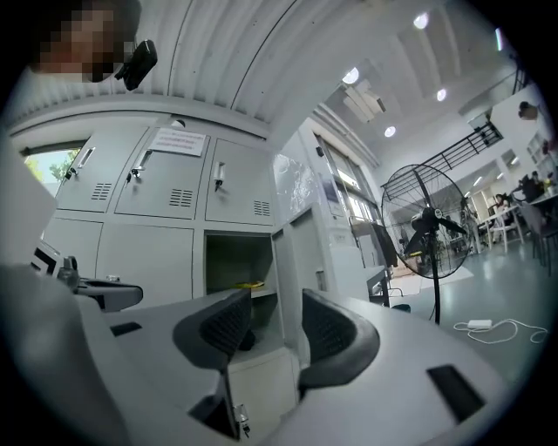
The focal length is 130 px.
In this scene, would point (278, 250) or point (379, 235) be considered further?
point (379, 235)

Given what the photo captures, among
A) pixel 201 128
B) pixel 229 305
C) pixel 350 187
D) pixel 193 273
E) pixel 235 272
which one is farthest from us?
pixel 350 187

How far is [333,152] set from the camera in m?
3.653

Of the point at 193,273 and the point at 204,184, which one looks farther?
the point at 204,184

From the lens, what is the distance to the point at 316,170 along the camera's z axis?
6.014 feet

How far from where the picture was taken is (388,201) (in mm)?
3990

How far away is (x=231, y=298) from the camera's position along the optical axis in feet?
0.259

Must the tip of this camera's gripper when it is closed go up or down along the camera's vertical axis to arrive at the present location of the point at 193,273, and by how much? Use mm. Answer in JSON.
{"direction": "down", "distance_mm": 81}

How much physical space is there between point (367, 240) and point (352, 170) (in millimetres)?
3587

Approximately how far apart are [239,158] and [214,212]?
295 mm

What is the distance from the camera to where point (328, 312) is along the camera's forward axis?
0.063 metres

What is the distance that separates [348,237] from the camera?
1.681 meters

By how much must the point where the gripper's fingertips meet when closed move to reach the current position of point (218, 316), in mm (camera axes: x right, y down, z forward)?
(-24, -4, -48)

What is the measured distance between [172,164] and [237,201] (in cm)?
28.1

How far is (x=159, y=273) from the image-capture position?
267 mm

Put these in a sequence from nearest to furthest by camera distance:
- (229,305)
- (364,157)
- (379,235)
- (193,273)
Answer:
(229,305) → (193,273) → (379,235) → (364,157)

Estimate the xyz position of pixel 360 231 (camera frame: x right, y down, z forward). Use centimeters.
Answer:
(117.6, 8.6, 169.4)

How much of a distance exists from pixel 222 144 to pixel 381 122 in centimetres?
536.3

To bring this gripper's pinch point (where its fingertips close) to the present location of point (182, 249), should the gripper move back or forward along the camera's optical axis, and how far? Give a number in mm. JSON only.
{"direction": "forward", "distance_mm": 215}

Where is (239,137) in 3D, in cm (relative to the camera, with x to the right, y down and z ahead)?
(-40.5, -93.6, 122.1)

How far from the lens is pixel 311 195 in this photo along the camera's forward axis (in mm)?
859

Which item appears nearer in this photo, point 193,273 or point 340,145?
point 193,273

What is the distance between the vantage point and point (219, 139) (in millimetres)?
517

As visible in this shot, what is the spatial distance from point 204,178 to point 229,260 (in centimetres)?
48.4

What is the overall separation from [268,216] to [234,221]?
140mm

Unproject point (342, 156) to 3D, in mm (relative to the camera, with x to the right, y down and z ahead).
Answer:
(2261, -2416, 4049)

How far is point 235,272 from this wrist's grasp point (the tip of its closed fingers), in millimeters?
703
